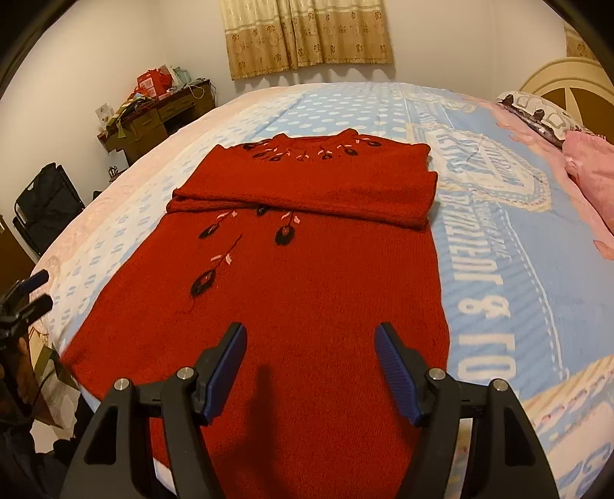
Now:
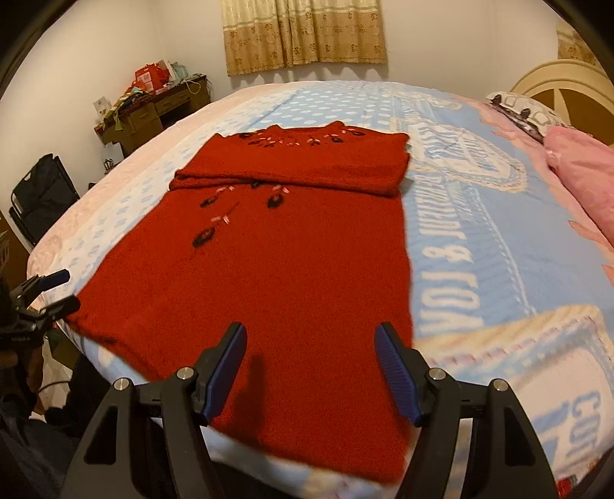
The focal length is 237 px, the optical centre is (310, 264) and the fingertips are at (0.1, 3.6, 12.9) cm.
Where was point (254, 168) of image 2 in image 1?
[259, 190]
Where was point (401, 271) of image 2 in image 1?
[437, 334]
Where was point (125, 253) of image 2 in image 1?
[121, 290]
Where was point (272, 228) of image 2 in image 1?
[283, 272]
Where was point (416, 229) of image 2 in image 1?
[450, 273]
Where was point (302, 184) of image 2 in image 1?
[316, 211]
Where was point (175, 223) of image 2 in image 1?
[172, 257]
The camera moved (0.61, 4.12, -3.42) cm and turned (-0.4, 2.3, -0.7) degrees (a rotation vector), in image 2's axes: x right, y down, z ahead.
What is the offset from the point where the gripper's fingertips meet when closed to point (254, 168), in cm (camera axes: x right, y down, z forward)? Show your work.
Match in image 1: (259, 190)
Lens distortion: too large to triangulate
Depth by eye: about 31.2 cm
Right of the camera: about -8.0 cm
Down from the camera: about -13.8 cm
From the fingertips = (right, down, depth) - fingertips = (-8.0, -13.8, 31.2) - (0.1, 3.6, 12.9) = (-8.1, -17.4, 18.3) cm
Between the fingers? no
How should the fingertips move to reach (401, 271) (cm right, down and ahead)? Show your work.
Match in image 1: (437, 334)
Lens distortion: too large to triangulate
Depth by eye: about 16.4 cm
Right of the camera: about 6.7 cm
Down from the camera: about 0.5 cm
From the fingertips = (right, down, depth) - fingertips = (6.7, 0.5, 16.4) - (0.1, 3.6, 12.9) = (6.6, -3.1, 3.5) cm
Between the fingers? no
